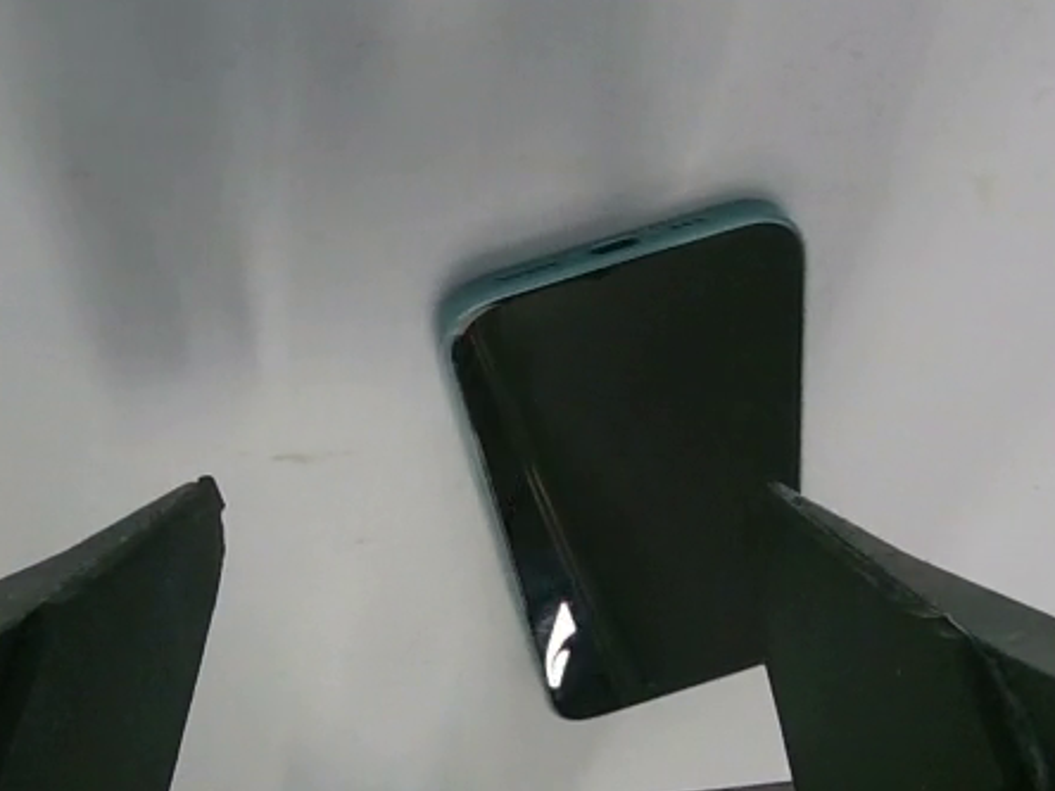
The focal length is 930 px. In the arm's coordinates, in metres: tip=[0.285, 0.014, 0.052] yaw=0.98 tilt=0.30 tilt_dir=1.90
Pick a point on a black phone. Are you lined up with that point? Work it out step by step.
Black phone: pixel (623, 364)
Spot straight below the gripper: (449, 368)
Gap right in the image ≈ 0.035 m
Gap up in the image ≈ -0.004 m
Image right, in the arm's axes = (cos(yaw), sin(yaw)) = (cos(0.98), sin(0.98)) = (0.557, 0.830)
Image up, in the arm's axes = (-sin(yaw), cos(yaw)) = (-0.830, 0.557)
Move = gap right × image right + gap up × image up = 0.035 × (0.557, 0.830) + (-0.004) × (-0.830, 0.557) = (0.023, 0.027) m
Target = tip + move = (0.285, 0.014) + (0.023, 0.027) = (0.308, 0.041) m
Distance to move = √(0.023² + 0.027²) = 0.035 m
Lined up (within 0.02 m)? 0.035 ≥ 0.02, so no
